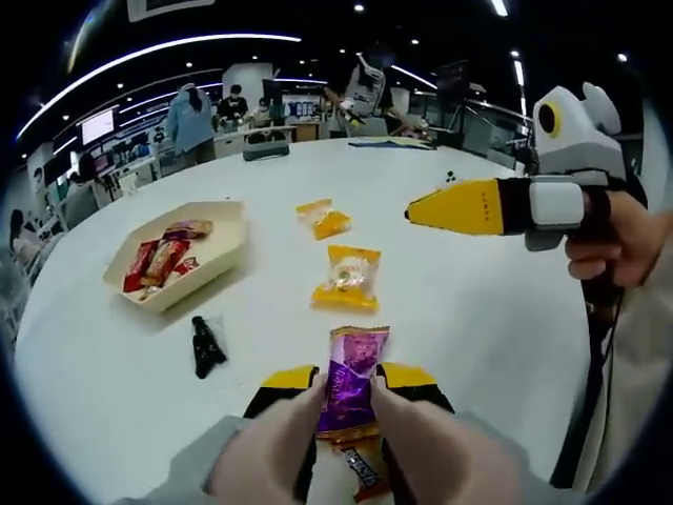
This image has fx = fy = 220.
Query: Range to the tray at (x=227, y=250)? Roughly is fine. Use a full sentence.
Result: From the lens, the tray at (x=227, y=250) is about 19 cm away.
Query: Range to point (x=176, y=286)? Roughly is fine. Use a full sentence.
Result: From the lens, point (x=176, y=286) is about 15 cm away.
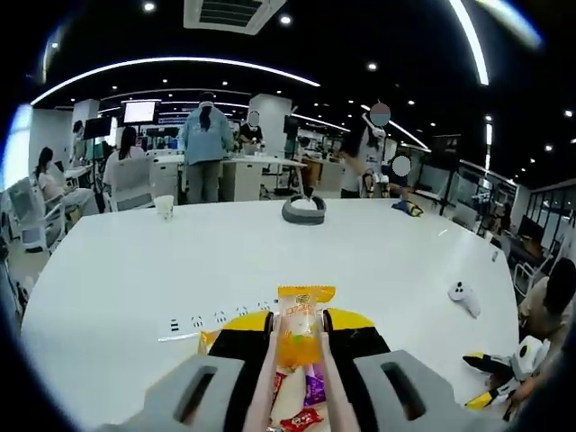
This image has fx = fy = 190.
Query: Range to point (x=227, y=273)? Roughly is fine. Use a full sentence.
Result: From the lens, point (x=227, y=273) is about 39 cm away.
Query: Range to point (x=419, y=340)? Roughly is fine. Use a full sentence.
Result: From the lens, point (x=419, y=340) is about 26 cm away.
